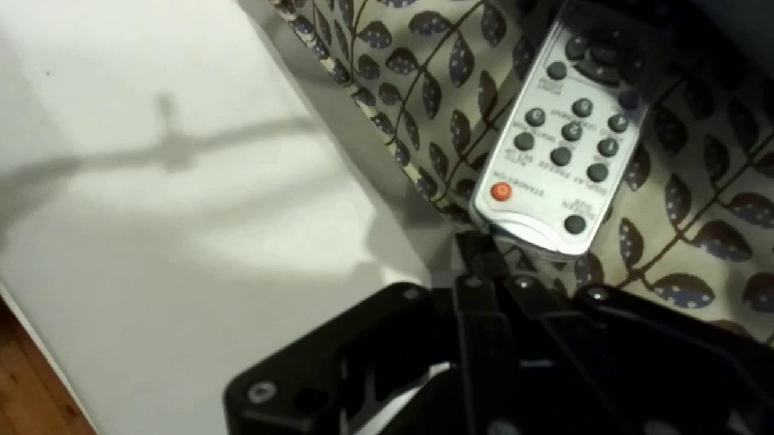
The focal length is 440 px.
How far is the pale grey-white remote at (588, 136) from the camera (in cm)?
15.9
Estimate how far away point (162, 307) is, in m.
0.276
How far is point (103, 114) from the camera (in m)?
0.301
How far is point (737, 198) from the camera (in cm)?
16.8
